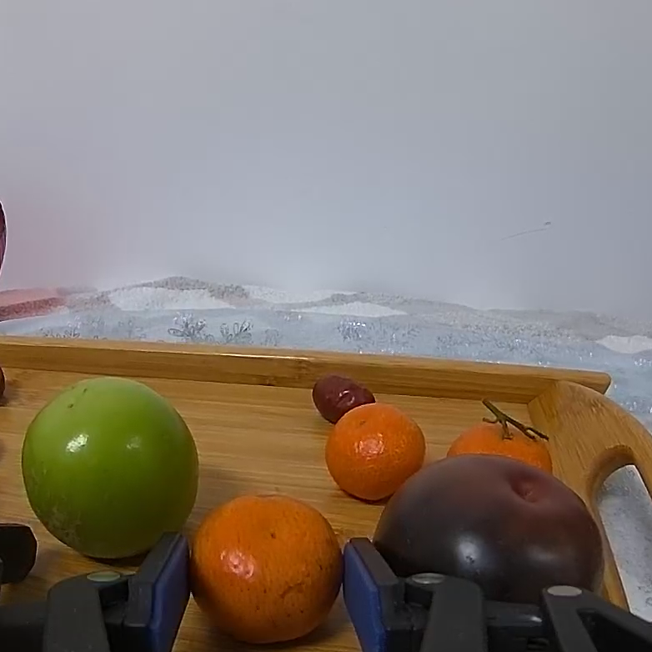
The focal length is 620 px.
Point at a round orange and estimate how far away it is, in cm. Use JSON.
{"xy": [266, 560], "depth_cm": 13.5}
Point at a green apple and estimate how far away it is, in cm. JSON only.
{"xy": [108, 451], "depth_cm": 17.7}
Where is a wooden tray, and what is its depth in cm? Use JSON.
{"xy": [253, 418], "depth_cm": 28.3}
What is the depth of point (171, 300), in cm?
52.3
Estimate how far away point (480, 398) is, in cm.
29.2
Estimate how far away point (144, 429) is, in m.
0.183
